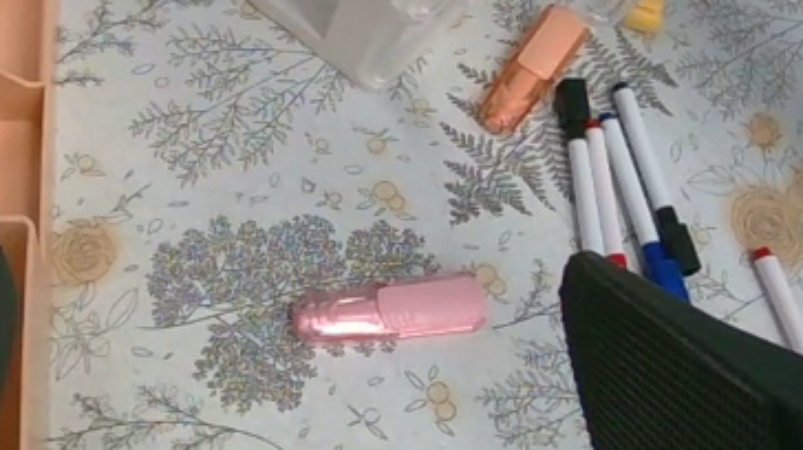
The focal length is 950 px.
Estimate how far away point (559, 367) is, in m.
0.422
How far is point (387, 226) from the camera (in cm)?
44.1
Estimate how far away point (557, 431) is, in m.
0.408
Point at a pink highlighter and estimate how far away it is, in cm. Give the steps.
Location: (411, 307)
Edges: (292, 324), (484, 300)
Size in the image = √((484 − 292)² + (324 − 300)²) = 193 px
Actual size ≈ 8.6 cm
Distance = focal length × actual size ÷ size in the image = 950 × 8.6 ÷ 193 = 42.3 cm
